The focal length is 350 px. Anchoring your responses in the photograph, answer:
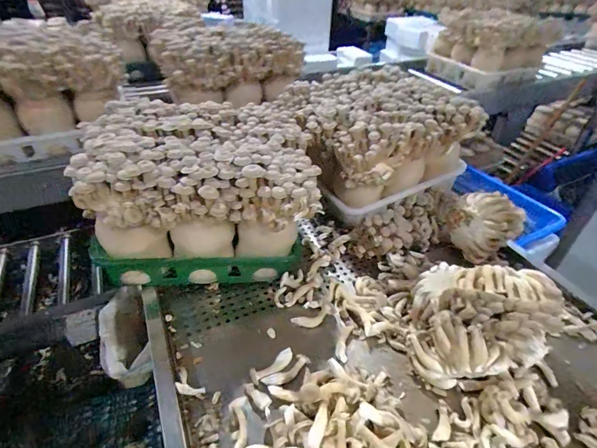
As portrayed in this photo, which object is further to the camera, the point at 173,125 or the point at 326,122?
the point at 326,122

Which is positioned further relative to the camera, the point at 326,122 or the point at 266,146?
the point at 326,122

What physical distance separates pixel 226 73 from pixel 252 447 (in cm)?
103.7

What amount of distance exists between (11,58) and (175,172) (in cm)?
72.7

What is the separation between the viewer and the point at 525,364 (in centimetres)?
63.5

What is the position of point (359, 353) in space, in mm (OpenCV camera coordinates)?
(121, 256, 688)

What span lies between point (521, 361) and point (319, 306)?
388 millimetres

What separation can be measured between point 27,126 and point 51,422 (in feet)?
3.220

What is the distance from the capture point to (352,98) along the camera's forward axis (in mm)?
1037

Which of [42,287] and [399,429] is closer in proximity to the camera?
[399,429]

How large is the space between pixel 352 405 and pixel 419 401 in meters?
0.130

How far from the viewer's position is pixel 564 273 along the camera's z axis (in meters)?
1.534

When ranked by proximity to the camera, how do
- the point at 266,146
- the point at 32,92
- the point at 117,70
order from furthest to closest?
the point at 117,70, the point at 32,92, the point at 266,146

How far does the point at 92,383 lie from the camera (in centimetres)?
156.1

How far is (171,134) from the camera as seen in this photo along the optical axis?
29.51 inches

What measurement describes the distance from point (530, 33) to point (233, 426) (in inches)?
79.91

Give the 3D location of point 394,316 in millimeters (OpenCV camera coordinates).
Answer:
(204, 197, 742)

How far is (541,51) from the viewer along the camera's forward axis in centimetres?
175.2

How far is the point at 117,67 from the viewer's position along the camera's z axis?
1082mm

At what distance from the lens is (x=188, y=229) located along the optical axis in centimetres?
75.0

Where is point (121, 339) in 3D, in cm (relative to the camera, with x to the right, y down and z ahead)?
(-61.6, 40.2, 121.2)

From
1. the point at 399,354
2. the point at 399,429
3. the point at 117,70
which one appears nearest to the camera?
the point at 399,429

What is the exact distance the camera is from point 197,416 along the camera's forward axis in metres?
0.588
